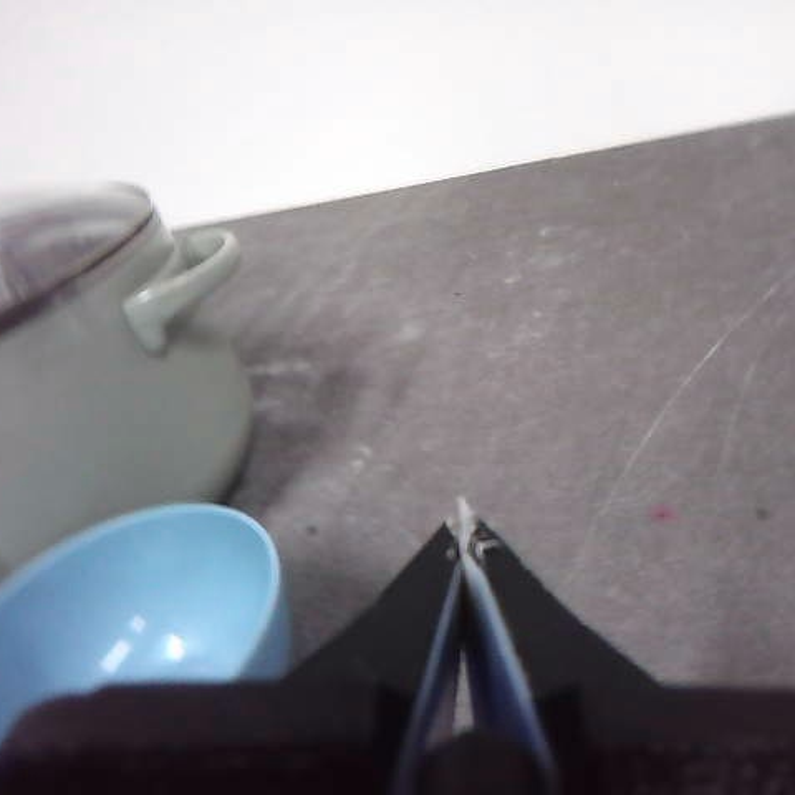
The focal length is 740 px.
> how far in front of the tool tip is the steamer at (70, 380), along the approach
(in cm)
15.4 centimetres
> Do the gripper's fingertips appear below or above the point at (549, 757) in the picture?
above
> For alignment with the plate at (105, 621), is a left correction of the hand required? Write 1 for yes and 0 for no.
1
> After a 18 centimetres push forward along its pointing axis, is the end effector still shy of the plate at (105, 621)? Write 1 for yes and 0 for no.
0
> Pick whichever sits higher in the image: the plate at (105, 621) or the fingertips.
the fingertips
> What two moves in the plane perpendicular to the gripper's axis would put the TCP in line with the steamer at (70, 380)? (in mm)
left by 150 millimetres and down by 26 millimetres
